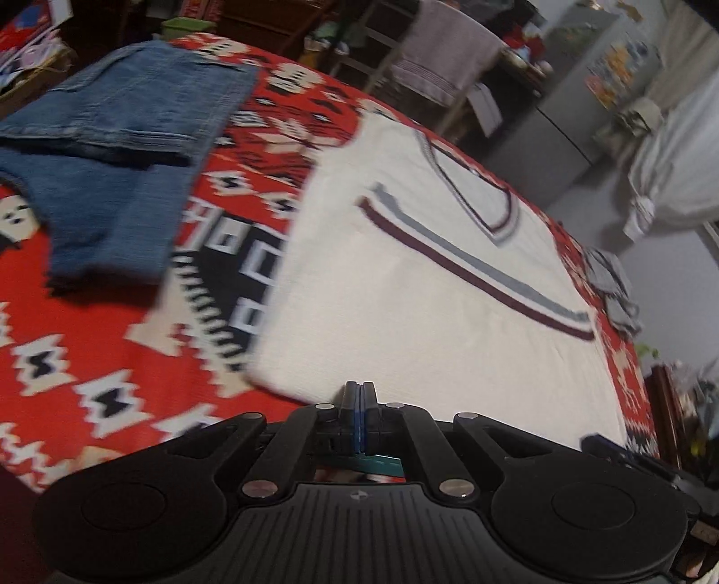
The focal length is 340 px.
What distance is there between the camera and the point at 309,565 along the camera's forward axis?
0.132 ft

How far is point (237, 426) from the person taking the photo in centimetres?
8.7

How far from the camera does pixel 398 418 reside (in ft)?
0.345

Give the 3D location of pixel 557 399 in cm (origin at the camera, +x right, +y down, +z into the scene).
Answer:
(18.4, 8.0, 26.5)

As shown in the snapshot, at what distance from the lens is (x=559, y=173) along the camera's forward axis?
4.899 feet

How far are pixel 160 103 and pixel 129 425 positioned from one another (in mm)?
226

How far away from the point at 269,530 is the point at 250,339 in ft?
0.428

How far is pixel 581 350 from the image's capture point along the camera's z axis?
13.23 inches

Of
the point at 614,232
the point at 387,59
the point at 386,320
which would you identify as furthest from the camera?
the point at 614,232

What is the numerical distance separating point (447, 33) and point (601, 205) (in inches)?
47.58

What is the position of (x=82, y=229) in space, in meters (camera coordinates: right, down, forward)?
(-0.135, -0.041, 0.117)

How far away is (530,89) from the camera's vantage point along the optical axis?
1.197 m

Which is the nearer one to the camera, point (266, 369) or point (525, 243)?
point (266, 369)

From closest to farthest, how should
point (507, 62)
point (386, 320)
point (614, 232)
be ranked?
1. point (386, 320)
2. point (507, 62)
3. point (614, 232)

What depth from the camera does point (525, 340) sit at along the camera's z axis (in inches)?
11.02

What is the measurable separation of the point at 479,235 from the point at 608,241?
4.956ft

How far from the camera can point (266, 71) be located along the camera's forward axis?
0.348 metres

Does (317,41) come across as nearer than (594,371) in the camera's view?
No

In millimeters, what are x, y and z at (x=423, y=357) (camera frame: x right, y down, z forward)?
(40, 28, 209)

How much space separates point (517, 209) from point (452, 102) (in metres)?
0.844

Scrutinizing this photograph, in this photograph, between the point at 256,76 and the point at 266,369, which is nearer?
the point at 266,369

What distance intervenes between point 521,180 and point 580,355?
160.2cm

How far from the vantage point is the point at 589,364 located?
0.332 m
